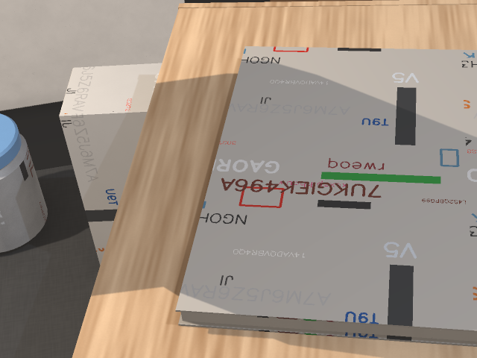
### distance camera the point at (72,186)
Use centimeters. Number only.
84.8

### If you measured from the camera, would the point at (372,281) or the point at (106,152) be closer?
point at (372,281)

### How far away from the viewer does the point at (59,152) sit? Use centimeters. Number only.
193.9

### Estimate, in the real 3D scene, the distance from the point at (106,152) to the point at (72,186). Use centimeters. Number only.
19.2

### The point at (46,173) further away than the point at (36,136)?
No.

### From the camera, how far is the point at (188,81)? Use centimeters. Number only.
53.1

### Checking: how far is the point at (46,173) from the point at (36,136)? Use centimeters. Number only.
115.6

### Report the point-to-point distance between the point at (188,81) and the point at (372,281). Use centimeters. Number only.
19.6

